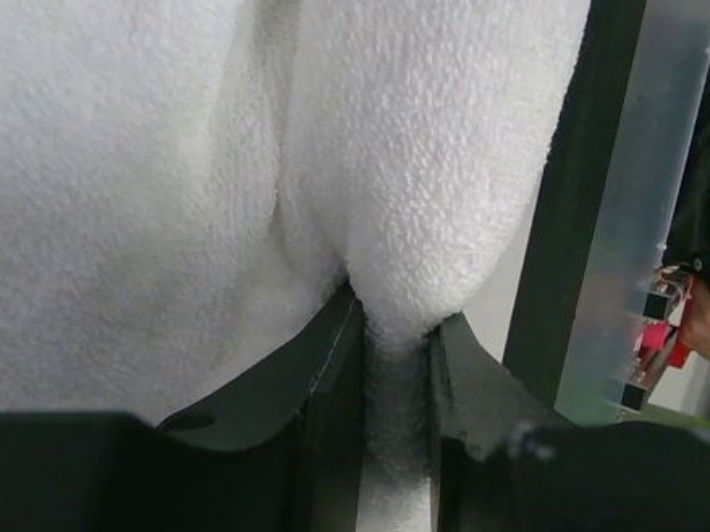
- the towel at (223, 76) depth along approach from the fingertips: 2.3 cm
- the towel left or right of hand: left
